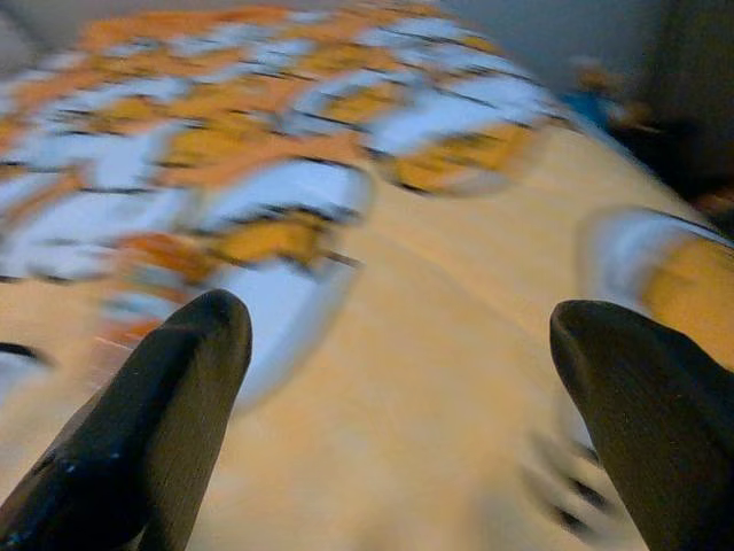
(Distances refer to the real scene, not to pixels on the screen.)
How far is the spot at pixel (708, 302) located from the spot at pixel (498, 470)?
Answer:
14.4 cm
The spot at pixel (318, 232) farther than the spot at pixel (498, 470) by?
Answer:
13.3 cm
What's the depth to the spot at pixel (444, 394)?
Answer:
21.2 cm
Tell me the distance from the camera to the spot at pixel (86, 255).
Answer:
33.7 cm
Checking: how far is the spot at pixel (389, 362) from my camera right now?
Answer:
22.9 cm
